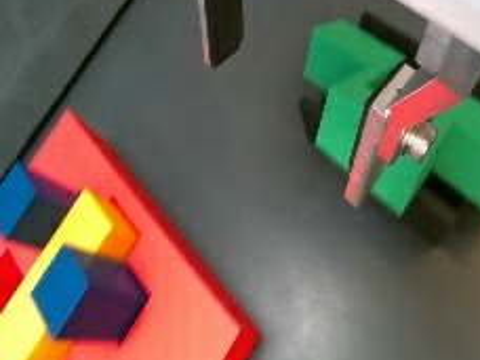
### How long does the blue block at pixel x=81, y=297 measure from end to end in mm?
~63mm

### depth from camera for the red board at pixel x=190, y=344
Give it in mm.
~215mm

